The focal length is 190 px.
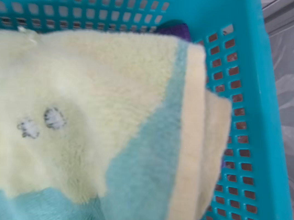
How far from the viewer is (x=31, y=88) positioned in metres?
0.088

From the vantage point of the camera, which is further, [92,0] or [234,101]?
[234,101]

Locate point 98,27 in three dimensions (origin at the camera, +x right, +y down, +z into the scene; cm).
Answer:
(-4.5, -7.0, 17.1)

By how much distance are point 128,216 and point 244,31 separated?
149mm

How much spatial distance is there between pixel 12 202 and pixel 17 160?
2.6 cm

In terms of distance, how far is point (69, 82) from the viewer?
8.1cm

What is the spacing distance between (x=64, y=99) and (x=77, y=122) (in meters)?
0.011

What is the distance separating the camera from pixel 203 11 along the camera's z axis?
172mm

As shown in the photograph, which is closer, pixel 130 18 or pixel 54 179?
pixel 54 179

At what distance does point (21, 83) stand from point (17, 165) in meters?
0.045

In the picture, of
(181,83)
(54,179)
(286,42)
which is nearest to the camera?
(181,83)

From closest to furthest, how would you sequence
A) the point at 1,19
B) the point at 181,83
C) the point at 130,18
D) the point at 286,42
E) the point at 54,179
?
1. the point at 181,83
2. the point at 54,179
3. the point at 1,19
4. the point at 130,18
5. the point at 286,42

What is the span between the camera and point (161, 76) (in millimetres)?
77

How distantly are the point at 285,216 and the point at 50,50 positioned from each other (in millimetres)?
186

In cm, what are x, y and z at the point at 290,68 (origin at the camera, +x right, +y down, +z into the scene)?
(21.6, -5.8, 30.3)

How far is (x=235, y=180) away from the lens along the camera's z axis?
6.68 inches

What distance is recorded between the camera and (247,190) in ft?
0.511

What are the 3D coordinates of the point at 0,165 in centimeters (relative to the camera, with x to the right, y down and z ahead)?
(-8.6, 3.0, 10.1)

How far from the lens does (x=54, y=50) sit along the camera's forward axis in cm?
8.6

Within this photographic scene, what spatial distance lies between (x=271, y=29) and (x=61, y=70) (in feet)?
1.107

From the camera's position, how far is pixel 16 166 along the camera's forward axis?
9.9 centimetres

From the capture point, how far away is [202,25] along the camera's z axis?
178 mm

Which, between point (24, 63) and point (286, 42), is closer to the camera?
point (24, 63)
